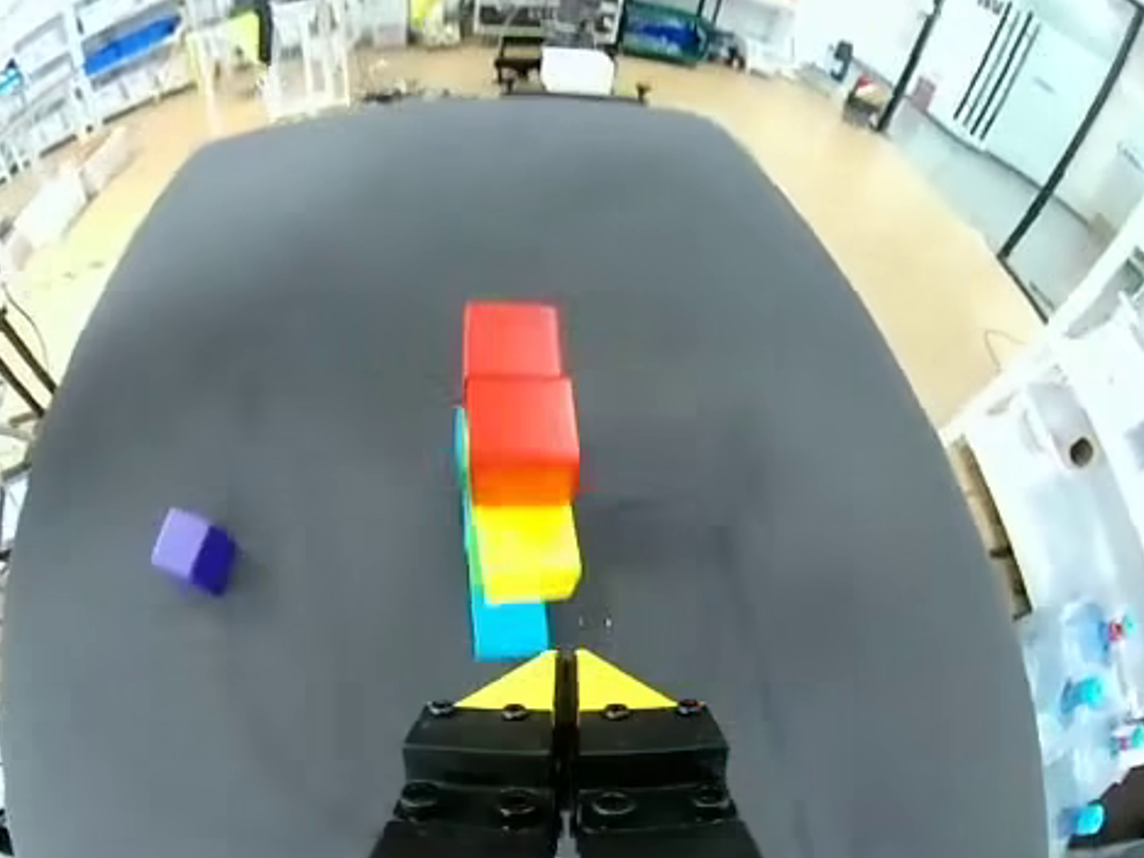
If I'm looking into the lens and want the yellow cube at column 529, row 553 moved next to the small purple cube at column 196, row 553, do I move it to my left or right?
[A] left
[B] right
[B] right
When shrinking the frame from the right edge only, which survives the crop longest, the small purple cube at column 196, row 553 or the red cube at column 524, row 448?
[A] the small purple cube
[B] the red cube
[A] the small purple cube
